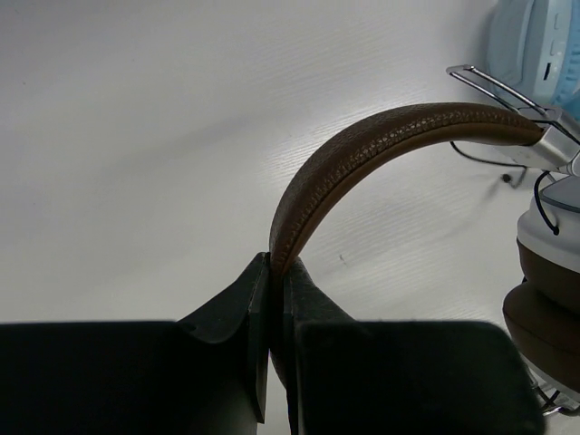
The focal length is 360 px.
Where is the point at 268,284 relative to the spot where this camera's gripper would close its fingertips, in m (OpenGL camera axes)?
(-0.002, -0.005, 0.028)

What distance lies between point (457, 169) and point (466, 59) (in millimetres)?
129

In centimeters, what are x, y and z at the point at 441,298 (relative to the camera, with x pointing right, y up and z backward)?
(15.3, -7.8, -36.2)

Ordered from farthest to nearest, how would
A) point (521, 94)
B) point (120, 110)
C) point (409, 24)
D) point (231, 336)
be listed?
point (409, 24)
point (120, 110)
point (521, 94)
point (231, 336)

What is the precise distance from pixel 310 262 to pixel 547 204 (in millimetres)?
230

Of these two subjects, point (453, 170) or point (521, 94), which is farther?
point (453, 170)

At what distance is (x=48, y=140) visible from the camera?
36.3cm

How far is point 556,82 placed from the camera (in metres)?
0.316

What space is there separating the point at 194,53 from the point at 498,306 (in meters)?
0.418

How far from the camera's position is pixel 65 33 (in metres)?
0.376

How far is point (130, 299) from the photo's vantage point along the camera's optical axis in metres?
0.348

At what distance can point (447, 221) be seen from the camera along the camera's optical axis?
37.2 centimetres

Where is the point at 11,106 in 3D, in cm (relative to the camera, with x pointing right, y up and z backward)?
(-29.3, 12.1, -36.5)

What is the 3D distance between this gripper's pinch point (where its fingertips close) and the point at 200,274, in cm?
22.5

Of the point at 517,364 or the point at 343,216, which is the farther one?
the point at 343,216

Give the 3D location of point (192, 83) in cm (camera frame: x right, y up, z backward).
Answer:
(-10.7, 14.8, -37.7)

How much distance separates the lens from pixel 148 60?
14.86 inches

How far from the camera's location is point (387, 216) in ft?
1.212

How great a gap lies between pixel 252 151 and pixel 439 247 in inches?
8.65

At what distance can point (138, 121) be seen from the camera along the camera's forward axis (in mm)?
369

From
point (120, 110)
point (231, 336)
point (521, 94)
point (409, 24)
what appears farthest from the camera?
point (409, 24)

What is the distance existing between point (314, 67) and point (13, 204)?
1.121 ft

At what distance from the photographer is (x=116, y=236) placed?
0.355 meters

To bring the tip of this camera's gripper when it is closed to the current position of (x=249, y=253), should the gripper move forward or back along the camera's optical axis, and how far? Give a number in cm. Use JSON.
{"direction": "forward", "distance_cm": 20.9}

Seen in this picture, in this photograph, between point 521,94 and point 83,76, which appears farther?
point 83,76

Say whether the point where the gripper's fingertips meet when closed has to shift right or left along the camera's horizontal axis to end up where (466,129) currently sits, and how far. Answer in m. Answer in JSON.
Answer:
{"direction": "right", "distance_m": 0.065}

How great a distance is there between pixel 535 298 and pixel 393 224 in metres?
0.195
